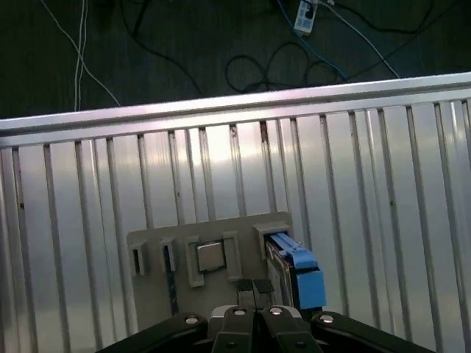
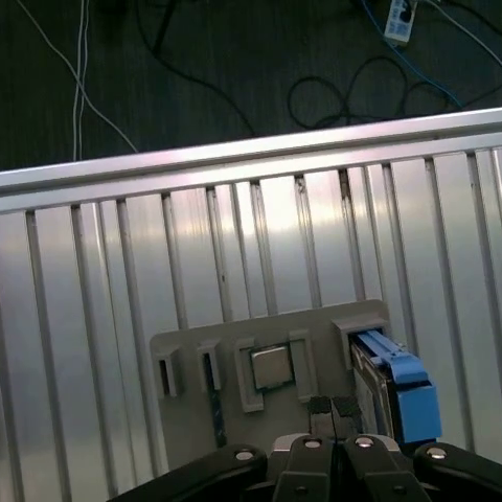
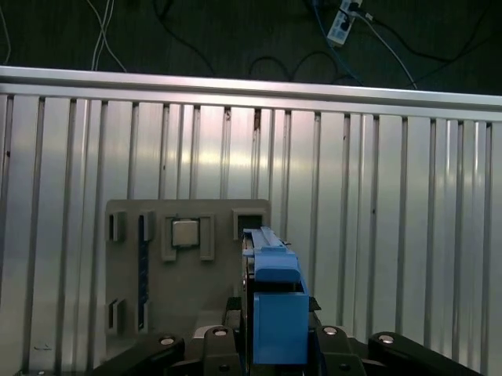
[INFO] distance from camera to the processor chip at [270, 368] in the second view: 35.0 centimetres
